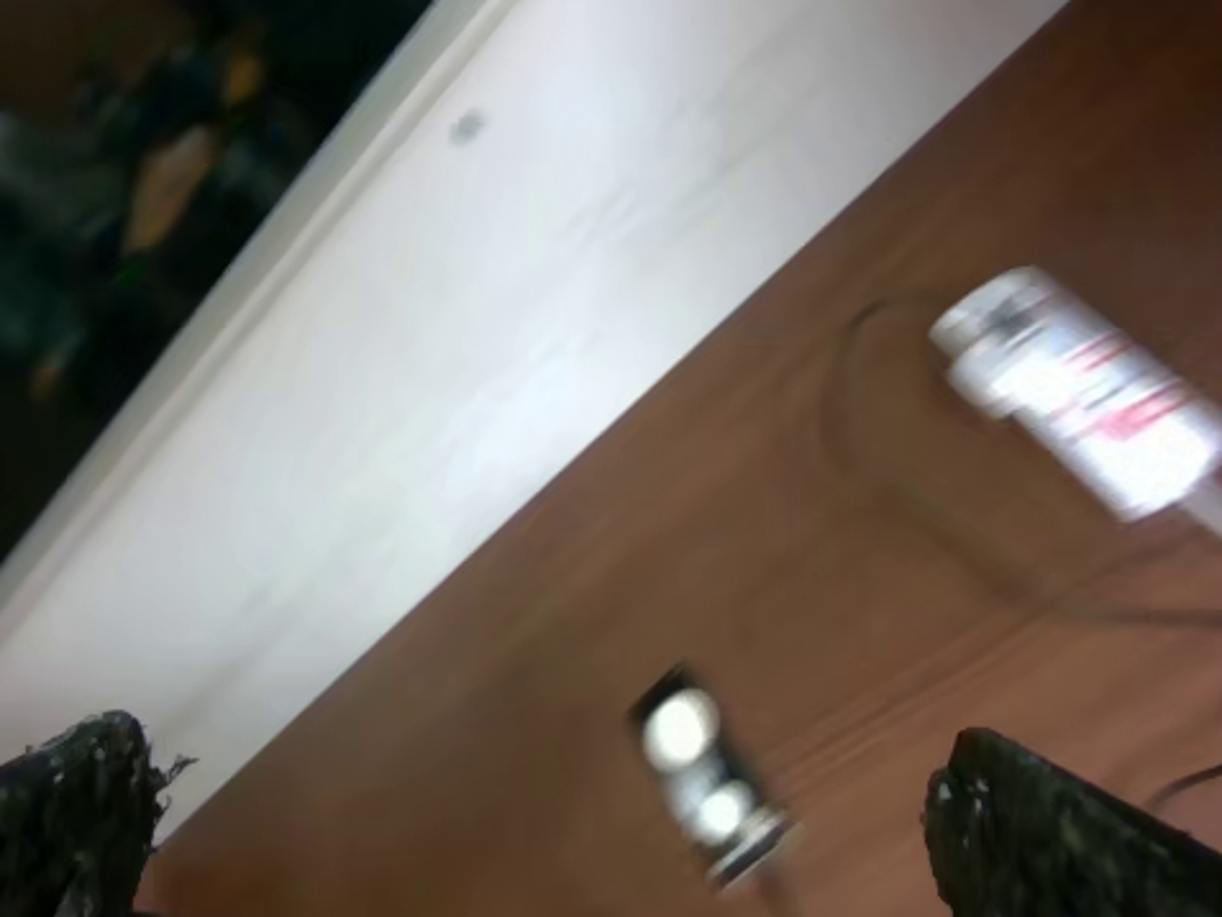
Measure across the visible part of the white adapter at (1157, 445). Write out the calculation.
Physical size: about 8.9 cm
Endpoints: (1111, 506), (1197, 394)
Apparent size = sqrt((1197 - 1111)^2 + (506 - 394)^2) = 141 px
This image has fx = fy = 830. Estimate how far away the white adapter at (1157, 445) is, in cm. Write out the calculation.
Depth = focal length * physical size / apparent size = 830 * 8.9 / 141 = 52.4 cm
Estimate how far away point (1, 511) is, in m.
0.781
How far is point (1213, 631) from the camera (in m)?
0.477
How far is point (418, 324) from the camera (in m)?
0.737
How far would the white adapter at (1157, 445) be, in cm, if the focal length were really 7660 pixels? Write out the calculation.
Depth = focal length * physical size / apparent size = 7660 * 8.9 / 141 = 483.5 cm
